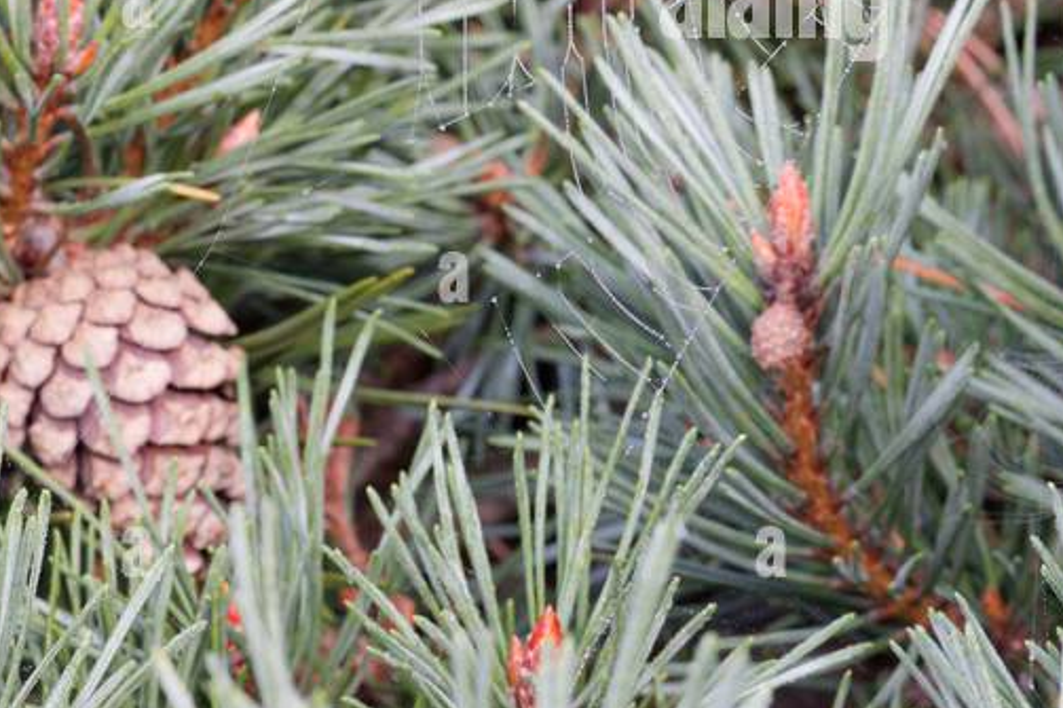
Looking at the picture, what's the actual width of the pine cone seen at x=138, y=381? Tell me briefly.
Looks like 3.6 centimeters.
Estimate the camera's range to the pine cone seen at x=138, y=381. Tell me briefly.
I'd say 46.6 centimeters.
